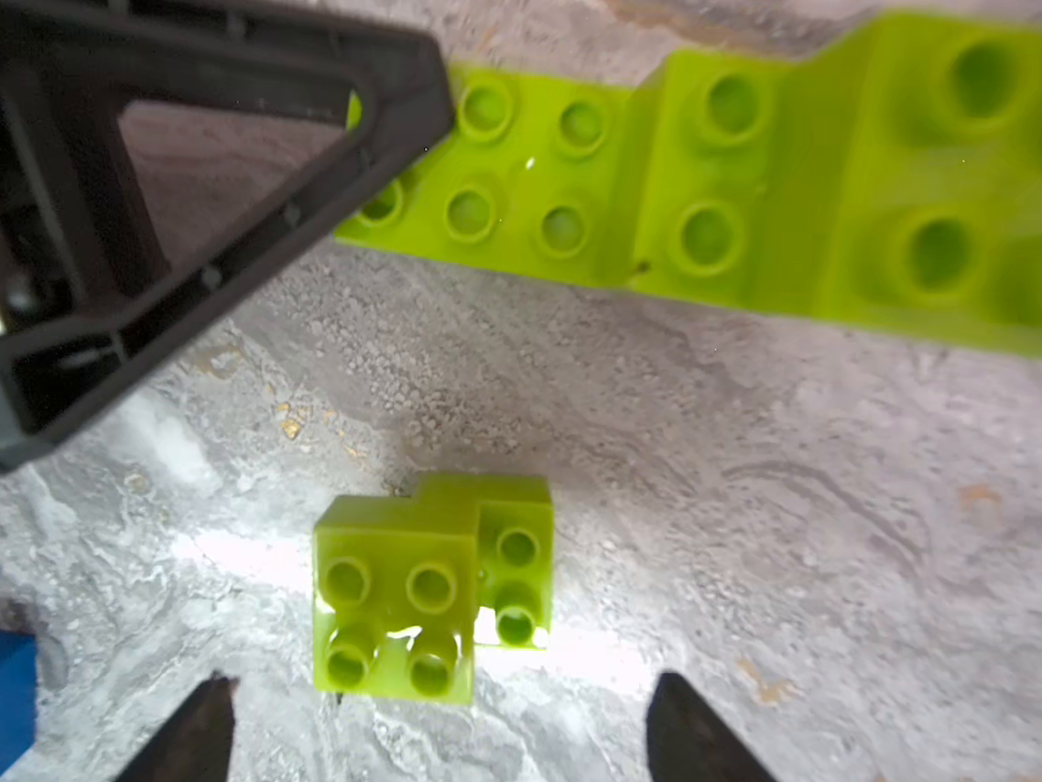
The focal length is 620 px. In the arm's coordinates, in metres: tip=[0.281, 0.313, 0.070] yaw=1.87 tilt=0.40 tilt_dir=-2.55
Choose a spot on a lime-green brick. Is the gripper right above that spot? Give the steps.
Lime-green brick: at (439, 558)
Going straight down, the gripper lands at: (446, 646)
Offset right in the image ≈ -0.002 m
Offset up in the image ≈ 0.015 m
Image right, in the arm's axes = (cos(yaw), sin(yaw)) = (cos(1.87), sin(1.87)) = (-0.295, 0.956)
Image up, in the arm's axes = (-sin(yaw), cos(yaw)) = (-0.956, -0.295)
Move = offset right · image right + offset up · image up = -0.002 · (-0.295, 0.956) + 0.015 · (-0.956, -0.295) = (-0.014, -0.006) m
Goal = tip + move = (0.281, 0.313) + (-0.014, -0.006) = (0.267, 0.307) m
Distance to move = √((-0.014)² + (-0.006)²) = 0.015 m
Lined up (within 0.02 m)? 0.015 < 0.02, so yes
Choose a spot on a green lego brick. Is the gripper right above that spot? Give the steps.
Green lego brick: at (909, 183)
Going straight down, the gripper lands at: (446, 646)
Offset right in the image ≈ 0.052 m
Offset up in the image ≈ 0.071 m
Image right, in the arm's axes = (cos(yaw), sin(yaw)) = (cos(1.87), sin(1.87)) = (-0.295, 0.956)
Image up, in the arm's axes = (-sin(yaw), cos(yaw)) = (-0.956, -0.295)
Move = offset right · image right + offset up · image up = 0.052 · (-0.295, 0.956) + 0.071 · (-0.956, -0.295) = (-0.083, 0.029) m
Goal = tip + move = (0.281, 0.313) + (-0.083, 0.029) = (0.198, 0.342) m
Distance to move = √((-0.083)² + 0.029²) = 0.088 m
Lined up (within 0.02 m)? 0.088 ≥ 0.02, so no
